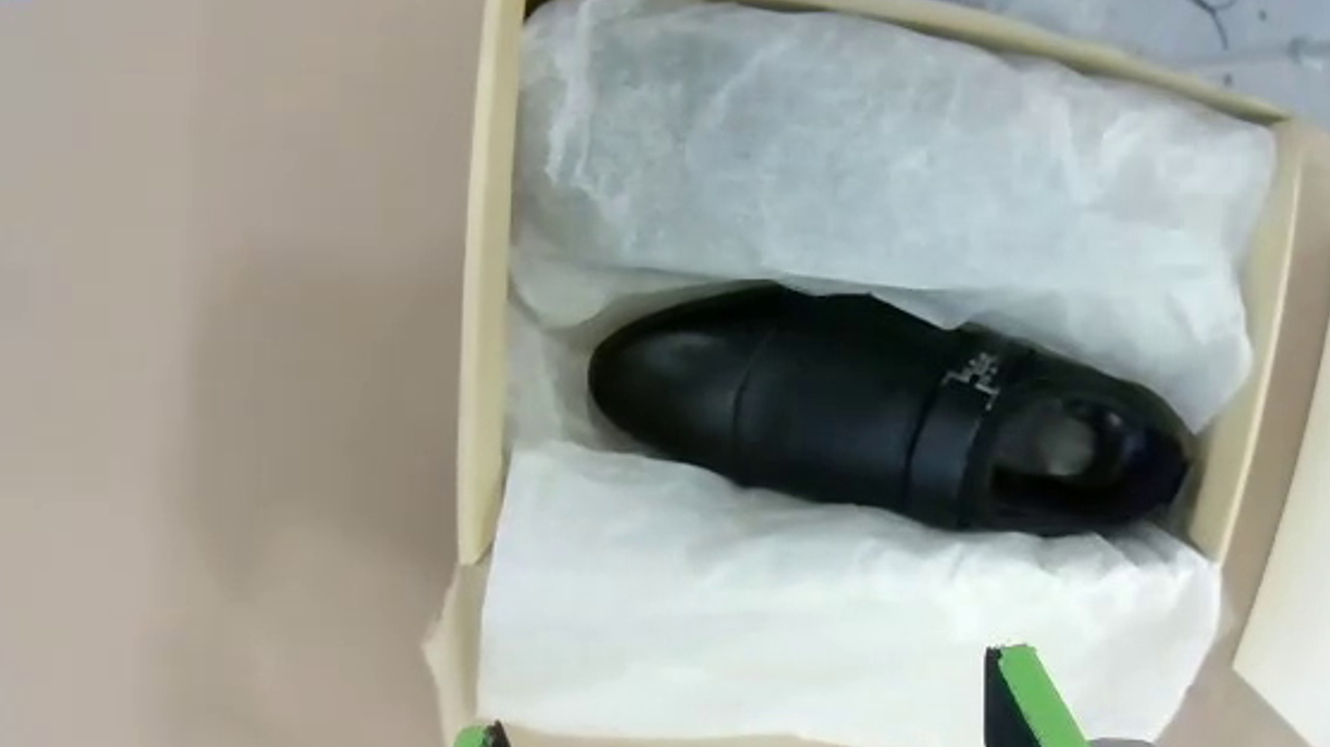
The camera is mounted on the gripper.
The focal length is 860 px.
Operator: How wide is the shiny black leather shoe, for grasping purposes (inches)? Number only.
Robot: 3.1
